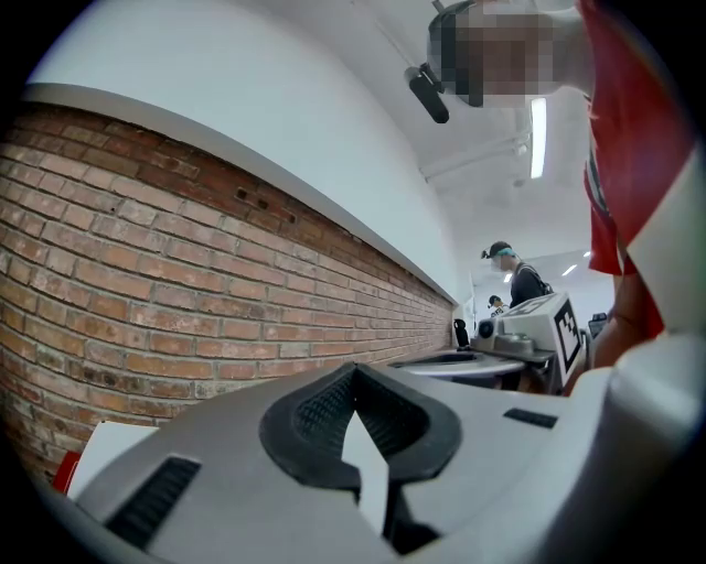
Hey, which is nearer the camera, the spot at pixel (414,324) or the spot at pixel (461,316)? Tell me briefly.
It looks like the spot at pixel (414,324) is nearer.
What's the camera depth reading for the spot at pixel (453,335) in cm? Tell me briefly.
Roughly 266.0 centimetres from the viewpoint.
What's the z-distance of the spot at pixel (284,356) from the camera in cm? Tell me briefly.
Depth: 50.9 centimetres.
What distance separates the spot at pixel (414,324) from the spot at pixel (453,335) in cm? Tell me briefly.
Best guess: 191.6 centimetres.
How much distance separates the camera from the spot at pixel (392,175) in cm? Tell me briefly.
Looks like 104.7 centimetres.
